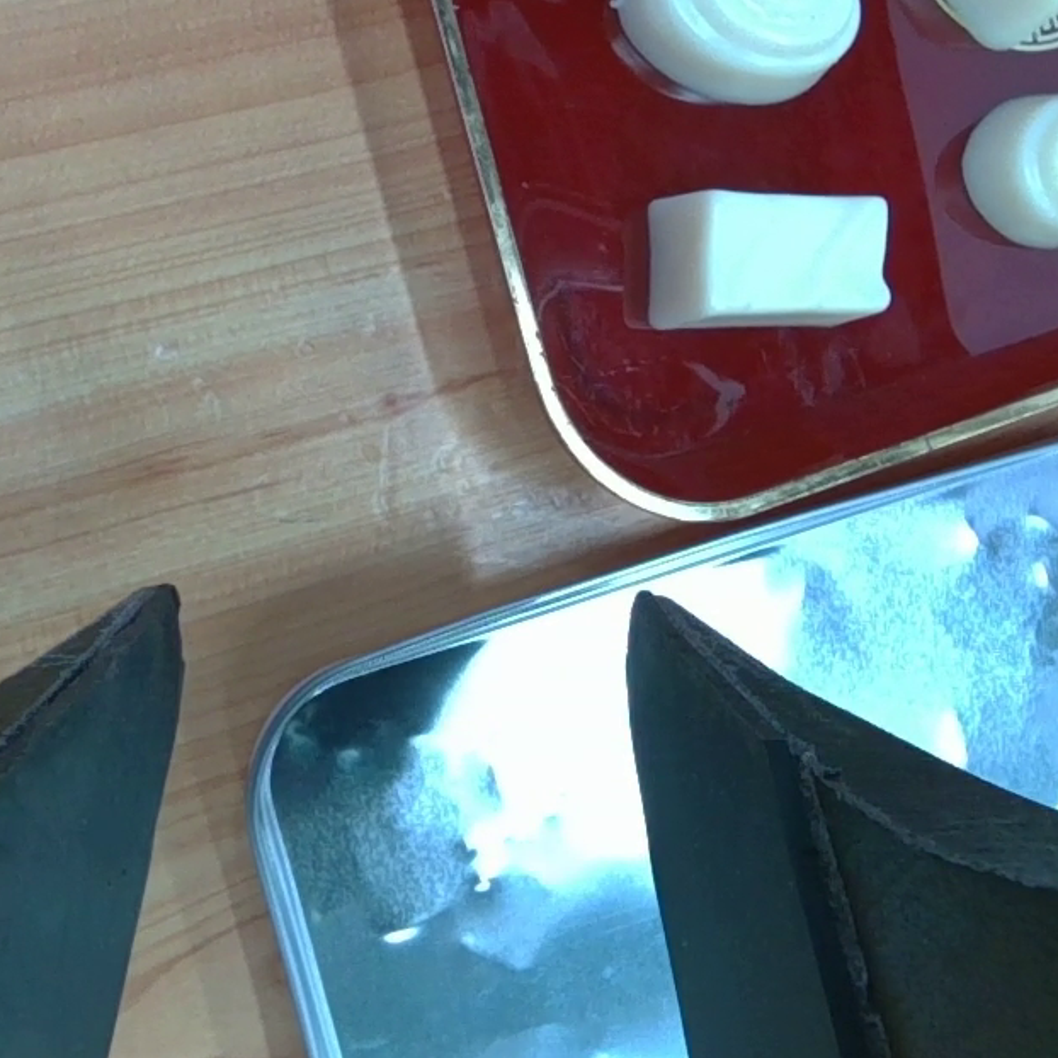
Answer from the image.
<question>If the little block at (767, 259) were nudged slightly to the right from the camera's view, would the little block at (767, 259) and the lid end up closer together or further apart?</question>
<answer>Closer together.</answer>
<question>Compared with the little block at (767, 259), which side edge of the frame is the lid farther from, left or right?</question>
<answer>Left.</answer>
